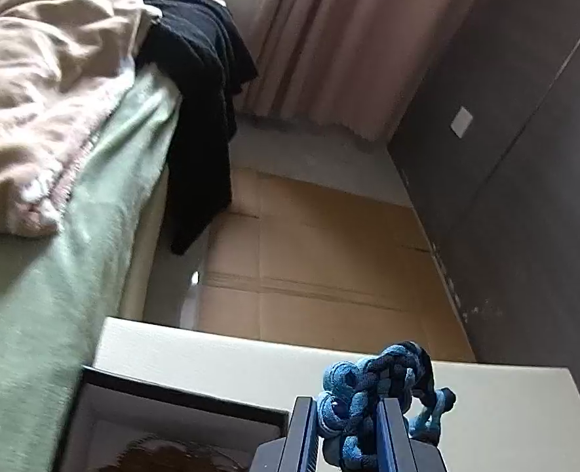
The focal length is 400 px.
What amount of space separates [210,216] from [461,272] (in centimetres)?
70.5

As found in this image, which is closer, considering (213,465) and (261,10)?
(213,465)

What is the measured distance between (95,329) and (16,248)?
0.312 ft

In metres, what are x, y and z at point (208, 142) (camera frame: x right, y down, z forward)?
(-0.168, -0.193, 0.797)

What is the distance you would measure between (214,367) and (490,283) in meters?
0.90

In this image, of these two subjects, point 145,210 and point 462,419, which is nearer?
point 462,419

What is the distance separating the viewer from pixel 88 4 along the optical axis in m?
0.48

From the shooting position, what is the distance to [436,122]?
1.36 metres

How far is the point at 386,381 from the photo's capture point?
12.2cm

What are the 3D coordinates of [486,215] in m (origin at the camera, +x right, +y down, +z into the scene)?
(0.533, -0.070, 1.015)

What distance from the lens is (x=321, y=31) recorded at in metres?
1.30

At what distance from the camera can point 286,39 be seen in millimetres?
1296

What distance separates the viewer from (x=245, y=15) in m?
1.31

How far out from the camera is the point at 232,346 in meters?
0.26

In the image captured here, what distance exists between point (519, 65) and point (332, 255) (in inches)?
30.84

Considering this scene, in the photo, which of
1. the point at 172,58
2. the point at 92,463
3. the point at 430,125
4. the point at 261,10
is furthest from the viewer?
the point at 430,125

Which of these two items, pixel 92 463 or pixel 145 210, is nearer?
pixel 92 463

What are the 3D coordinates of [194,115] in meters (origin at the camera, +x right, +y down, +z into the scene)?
(-0.176, -0.222, 0.704)

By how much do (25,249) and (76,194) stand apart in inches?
3.11

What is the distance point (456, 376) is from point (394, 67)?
1353 millimetres

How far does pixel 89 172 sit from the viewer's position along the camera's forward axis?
360 mm

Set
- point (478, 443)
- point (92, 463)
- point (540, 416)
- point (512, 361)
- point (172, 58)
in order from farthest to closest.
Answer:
point (512, 361)
point (172, 58)
point (540, 416)
point (478, 443)
point (92, 463)

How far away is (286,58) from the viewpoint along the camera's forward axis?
1.35 metres
